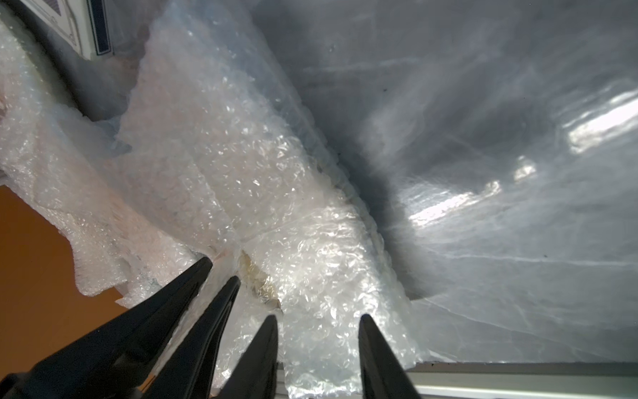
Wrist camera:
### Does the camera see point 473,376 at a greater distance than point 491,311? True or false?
True

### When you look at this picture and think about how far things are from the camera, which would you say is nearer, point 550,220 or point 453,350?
Point 550,220

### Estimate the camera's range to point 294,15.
10.4 cm

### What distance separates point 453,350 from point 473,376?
2.7 cm

